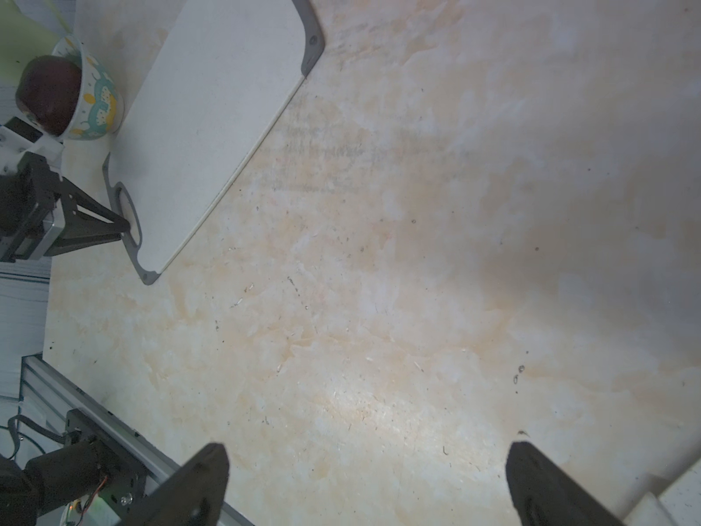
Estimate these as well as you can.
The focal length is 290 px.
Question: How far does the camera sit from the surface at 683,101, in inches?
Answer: 5.5 inches

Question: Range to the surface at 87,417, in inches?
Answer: 17.0 inches

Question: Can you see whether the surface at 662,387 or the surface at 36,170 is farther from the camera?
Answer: the surface at 36,170

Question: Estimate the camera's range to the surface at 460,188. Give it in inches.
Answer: 7.5 inches

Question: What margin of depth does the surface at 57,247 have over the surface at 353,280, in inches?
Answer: 3.9 inches

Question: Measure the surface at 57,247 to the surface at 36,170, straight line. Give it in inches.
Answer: 2.9 inches

